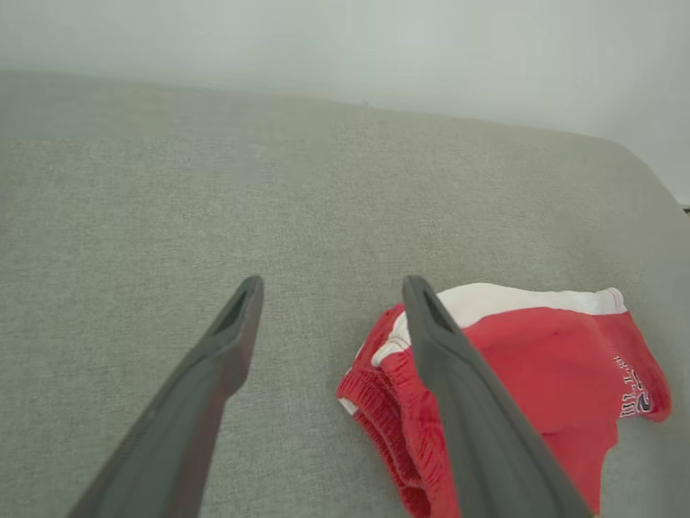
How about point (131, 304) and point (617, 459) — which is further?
point (617, 459)

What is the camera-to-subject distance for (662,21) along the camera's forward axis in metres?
0.544

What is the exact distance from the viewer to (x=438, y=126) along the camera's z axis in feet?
1.419

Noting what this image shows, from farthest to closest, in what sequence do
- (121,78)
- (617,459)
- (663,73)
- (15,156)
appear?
(663,73), (121,78), (617,459), (15,156)

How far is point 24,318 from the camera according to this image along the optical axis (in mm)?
185

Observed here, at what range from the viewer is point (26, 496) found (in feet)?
0.505

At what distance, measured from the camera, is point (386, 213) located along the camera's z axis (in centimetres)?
30.7

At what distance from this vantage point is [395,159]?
0.357 m

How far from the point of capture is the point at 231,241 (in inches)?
9.70

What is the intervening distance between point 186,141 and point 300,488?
26.5 cm

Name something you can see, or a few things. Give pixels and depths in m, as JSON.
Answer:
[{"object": "garment", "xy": [554, 344], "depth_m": 0.231}]

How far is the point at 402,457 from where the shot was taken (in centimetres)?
18.8

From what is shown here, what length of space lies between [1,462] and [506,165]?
0.487 m

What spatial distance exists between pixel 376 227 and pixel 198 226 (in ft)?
0.457

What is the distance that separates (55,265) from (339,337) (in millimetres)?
180

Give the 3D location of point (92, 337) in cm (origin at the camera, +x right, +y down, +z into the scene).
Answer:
(-14.1, 4.4, 19.1)

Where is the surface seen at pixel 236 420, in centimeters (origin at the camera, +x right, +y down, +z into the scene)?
(-6.0, 8.9, 19.5)

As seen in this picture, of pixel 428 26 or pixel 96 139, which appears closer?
pixel 96 139
